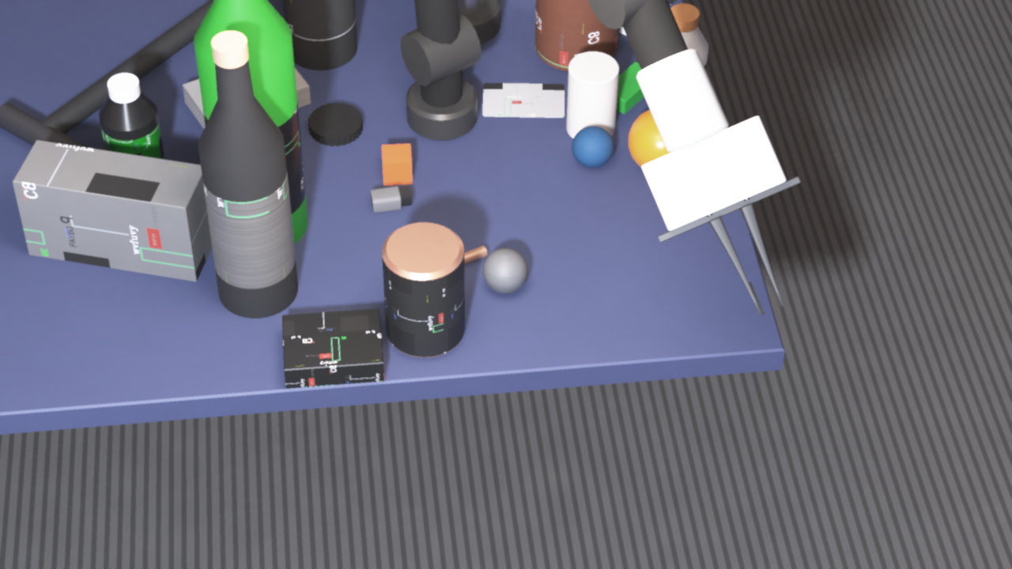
Question: What's the camera's distance to the ball at 592,147? Give it in feet.
Answer: around 6.5 feet

Question: What distance is the cap at 335,124 from the camera at? Give it in feet.
Answer: around 6.7 feet

Question: What is the depth value of the point at 92,170? Give it in feet.
Answer: around 6.1 feet

